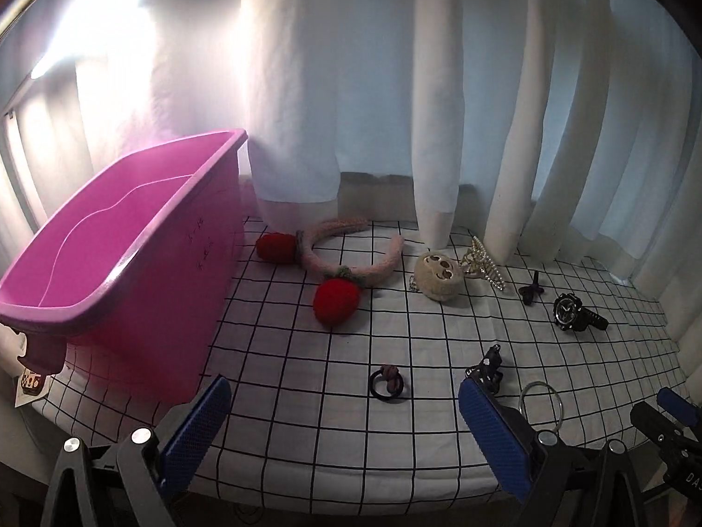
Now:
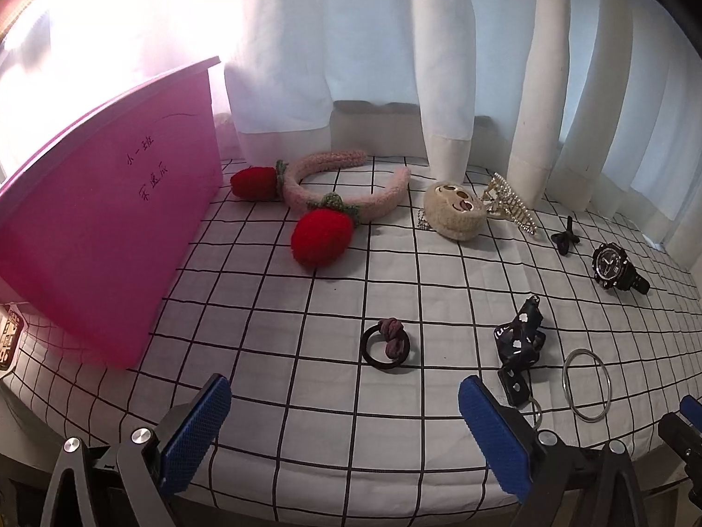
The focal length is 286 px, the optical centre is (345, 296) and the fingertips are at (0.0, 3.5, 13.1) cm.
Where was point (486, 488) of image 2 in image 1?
[461, 481]
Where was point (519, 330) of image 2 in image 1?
[483, 371]
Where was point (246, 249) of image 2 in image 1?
[274, 307]
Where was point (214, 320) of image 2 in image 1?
[255, 365]
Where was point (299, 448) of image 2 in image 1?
[328, 456]
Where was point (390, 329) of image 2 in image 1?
[390, 372]
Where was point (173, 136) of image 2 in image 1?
[211, 204]
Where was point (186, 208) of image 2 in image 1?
[221, 267]
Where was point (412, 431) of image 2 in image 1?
[406, 442]
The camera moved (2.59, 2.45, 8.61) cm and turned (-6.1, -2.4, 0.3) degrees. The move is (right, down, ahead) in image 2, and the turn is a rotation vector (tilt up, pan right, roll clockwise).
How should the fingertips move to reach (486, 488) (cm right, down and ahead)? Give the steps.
Same point in image 1: (461, 481)
Lens distortion: too large to triangulate
Depth by eye ≈ 14.6 cm
Right of the camera ≈ 9.7 cm
Down from the camera ≈ 13.2 cm
Offset = (right, down, depth) − fingertips = (9.7, 13.2, 14.6) − (0.0, 3.5, 13.1) = (9.7, 9.7, 1.5) cm
Between the fingers? no
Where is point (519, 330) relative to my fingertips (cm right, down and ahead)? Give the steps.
Same point in image 1: (483, 371)
Lens distortion: too large to triangulate
Depth by eye ≈ 19.1 cm
Right of the camera ≈ 13.5 cm
Down from the camera ≈ 2.6 cm
Offset = (right, down, depth) − fingertips = (13.5, 2.6, 19.1) − (0.0, 3.5, 13.1) = (13.5, -0.9, 6.0) cm
Between the fingers? no
